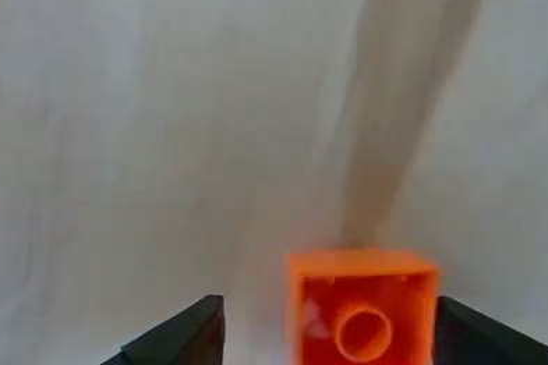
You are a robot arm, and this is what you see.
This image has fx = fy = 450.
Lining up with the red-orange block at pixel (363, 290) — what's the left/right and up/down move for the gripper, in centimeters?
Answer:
right by 0.6, then up by 0.9
